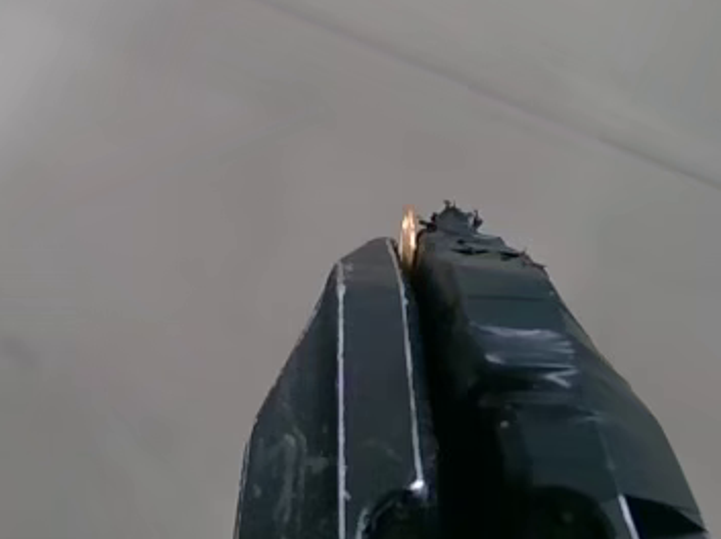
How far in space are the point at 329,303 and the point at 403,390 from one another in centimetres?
1.4

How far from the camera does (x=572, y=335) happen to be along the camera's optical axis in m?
0.07

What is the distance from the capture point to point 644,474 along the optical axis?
0.06m

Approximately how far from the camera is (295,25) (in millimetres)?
244

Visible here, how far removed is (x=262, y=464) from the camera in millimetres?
65

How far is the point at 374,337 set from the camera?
0.235 ft

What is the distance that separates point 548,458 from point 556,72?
0.20 m

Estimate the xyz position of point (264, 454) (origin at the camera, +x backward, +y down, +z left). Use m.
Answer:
(-0.065, 0.015, 0.008)

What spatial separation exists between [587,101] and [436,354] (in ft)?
0.60

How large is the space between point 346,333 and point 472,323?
0.01m

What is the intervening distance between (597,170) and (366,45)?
3.04 inches

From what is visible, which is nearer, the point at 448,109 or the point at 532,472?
the point at 532,472

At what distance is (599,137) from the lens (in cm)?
23.1

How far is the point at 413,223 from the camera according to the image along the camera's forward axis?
0.10 m

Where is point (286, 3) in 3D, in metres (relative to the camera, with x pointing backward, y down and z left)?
(-0.248, -0.084, 0.023)

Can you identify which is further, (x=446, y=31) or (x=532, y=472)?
(x=446, y=31)

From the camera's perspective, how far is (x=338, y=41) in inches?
9.55

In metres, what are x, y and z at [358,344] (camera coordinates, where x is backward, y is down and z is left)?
(-0.071, 0.006, 0.000)

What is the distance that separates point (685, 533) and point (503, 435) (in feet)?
0.04

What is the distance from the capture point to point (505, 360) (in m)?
0.07

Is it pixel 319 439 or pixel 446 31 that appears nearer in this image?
pixel 319 439
